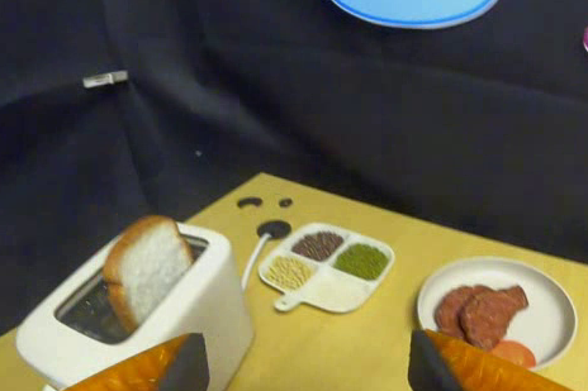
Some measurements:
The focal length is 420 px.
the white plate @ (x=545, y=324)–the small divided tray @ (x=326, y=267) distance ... 0.299 m
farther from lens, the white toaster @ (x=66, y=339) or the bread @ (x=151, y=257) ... the bread
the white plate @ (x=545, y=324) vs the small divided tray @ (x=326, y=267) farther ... the small divided tray
